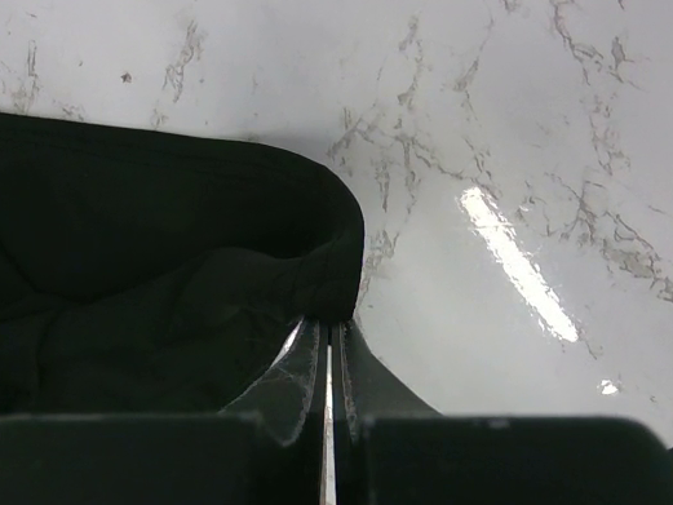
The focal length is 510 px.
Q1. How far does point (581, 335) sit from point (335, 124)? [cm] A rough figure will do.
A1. 16cm

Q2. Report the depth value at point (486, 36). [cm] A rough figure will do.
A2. 23cm

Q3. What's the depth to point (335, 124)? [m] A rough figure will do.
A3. 0.25m

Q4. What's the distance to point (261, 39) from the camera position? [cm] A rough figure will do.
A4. 25cm

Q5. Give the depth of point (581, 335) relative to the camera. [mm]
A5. 241mm

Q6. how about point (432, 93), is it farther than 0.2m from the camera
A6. yes

